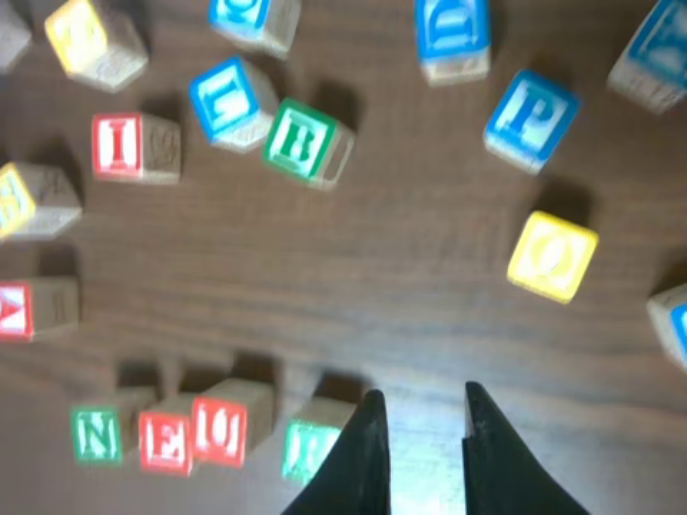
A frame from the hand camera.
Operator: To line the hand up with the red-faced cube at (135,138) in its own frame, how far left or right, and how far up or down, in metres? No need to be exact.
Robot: left: 0.14 metres, up: 0.03 metres
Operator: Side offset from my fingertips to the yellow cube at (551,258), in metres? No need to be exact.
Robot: right: 0.06 metres
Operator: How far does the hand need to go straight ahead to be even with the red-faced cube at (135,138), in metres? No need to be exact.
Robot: 0.16 metres
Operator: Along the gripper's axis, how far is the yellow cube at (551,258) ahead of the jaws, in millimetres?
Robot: 109 millimetres
